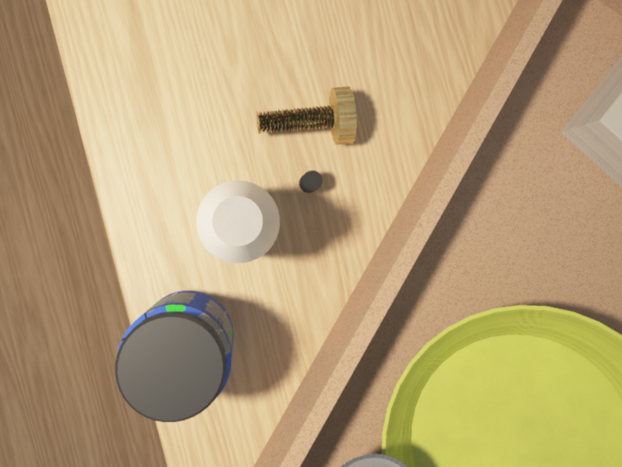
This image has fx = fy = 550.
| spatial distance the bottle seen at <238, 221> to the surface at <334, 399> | 17.1 centimeters |
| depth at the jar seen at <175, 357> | 36.3 centimeters |
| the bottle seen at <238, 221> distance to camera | 32.8 centimeters |
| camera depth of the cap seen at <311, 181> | 45.8 centimeters |
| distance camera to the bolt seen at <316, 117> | 45.5 centimeters |
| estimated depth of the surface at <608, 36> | 51.7 centimeters |
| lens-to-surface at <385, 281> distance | 42.1 centimeters |
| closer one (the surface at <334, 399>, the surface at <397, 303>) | the surface at <334, 399> |
